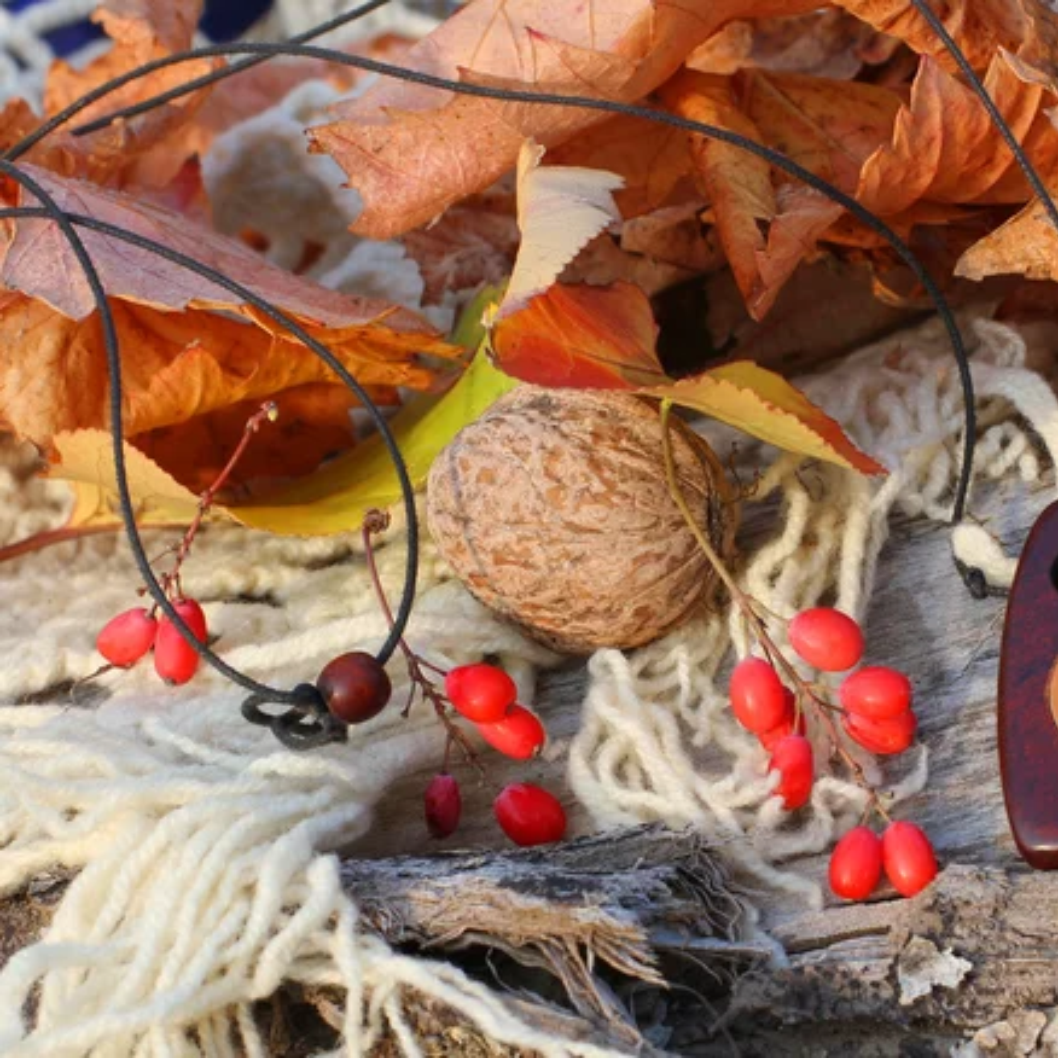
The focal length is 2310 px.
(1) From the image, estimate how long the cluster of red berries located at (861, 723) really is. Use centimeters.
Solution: ~3.6 centimeters
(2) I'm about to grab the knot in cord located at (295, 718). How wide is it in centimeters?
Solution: ~0.8 centimeters
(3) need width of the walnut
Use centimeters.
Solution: ~3.2 centimeters
